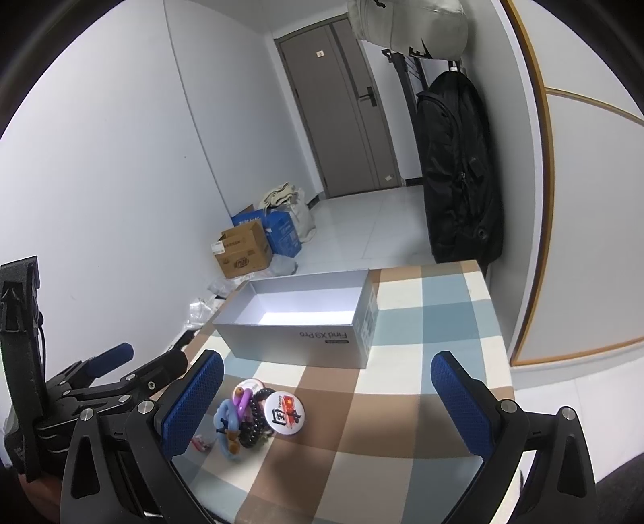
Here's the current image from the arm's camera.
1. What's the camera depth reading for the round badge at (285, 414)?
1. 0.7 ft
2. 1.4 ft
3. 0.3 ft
1
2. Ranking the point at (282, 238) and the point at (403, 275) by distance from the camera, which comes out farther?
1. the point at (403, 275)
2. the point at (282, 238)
2
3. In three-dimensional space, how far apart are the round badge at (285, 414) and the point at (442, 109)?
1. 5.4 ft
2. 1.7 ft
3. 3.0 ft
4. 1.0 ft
2
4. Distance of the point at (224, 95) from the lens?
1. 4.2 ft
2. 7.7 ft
1
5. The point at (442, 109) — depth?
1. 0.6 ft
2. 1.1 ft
2
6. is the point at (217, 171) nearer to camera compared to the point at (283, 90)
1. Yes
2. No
1
